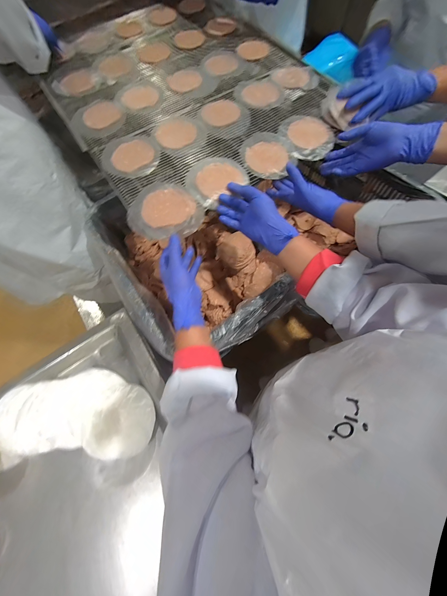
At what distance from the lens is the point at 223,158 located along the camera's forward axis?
445 mm

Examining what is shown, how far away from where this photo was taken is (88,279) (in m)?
0.715

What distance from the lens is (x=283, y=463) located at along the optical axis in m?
0.182

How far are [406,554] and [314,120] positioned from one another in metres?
0.650

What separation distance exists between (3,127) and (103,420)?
0.615 metres

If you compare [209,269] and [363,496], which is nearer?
[363,496]

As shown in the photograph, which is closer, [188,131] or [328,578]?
[328,578]

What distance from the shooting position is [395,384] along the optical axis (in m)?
0.166

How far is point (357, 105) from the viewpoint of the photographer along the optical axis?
45.7cm

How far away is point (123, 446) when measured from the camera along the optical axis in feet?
1.494

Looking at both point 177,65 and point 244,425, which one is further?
point 177,65

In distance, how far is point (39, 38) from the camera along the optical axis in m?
0.422

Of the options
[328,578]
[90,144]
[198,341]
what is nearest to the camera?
[328,578]

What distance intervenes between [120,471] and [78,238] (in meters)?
0.573

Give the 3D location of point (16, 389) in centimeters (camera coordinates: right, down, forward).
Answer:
(-43.7, 18.7, 48.1)

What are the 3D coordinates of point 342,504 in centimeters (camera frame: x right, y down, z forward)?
(6.5, 11.2, 13.8)

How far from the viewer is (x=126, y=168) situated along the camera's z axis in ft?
1.473

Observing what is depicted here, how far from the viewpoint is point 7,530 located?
1.418 feet

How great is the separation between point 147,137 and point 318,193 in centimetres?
38.5

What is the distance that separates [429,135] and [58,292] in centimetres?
103.1

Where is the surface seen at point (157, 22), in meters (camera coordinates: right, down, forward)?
(-0.207, -0.864, 0.626)

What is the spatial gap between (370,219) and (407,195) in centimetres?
38.2

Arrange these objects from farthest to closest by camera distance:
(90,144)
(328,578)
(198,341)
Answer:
(90,144)
(198,341)
(328,578)
